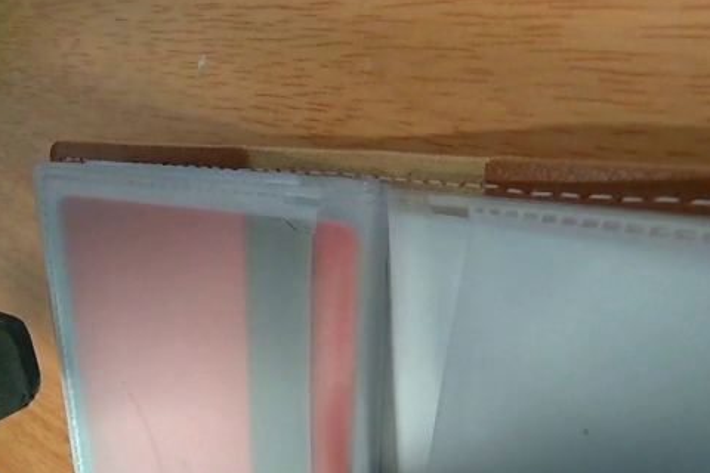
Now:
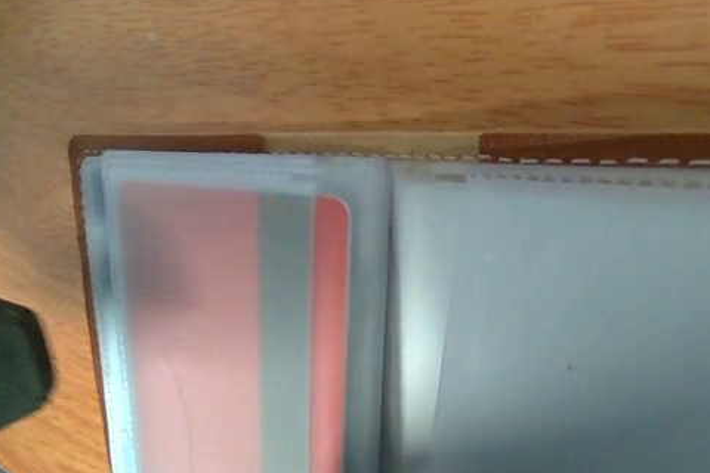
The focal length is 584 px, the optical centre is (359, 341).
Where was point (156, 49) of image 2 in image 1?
[205, 76]
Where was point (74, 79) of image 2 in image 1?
[107, 100]
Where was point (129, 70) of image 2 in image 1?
[172, 97]
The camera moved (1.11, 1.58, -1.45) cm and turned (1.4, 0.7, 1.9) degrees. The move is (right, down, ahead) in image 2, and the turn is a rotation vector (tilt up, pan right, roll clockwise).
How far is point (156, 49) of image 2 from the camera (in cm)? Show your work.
Same point in image 1: (205, 76)
Lens distortion: small
Without the rotation = (205, 76) rotated by (-1.4, -0.7, -1.9) degrees = (191, 97)
Shift in y = 97 - 49 = 48 px
Pixels from centre = 97 - 341 = -244 px
Depth = (focal length × move down - pixels from centre × move ahead) / shift = (584 × 1.58 - (-244) × (-1.45)) / 48 = (922.72 - 353.8) / 48 = 568.92 / 48 = 11.9 cm
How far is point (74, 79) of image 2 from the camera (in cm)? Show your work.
Same point in image 1: (107, 100)
Lens distortion: small
Without the rotation = (107, 100) rotated by (-1.4, -0.7, -1.9) degrees = (93, 124)
Shift in y = 124 - 79 = 45 px
Pixels from centre = 124 - 341 = -217 px
Depth = (focal length × move down - pixels from centre × move ahead) / shift = (584 × 1.58 - (-217) × (-1.45)) / 45 = (922.72 - 314.65) / 45 = 608.07 / 45 = 13.5 cm
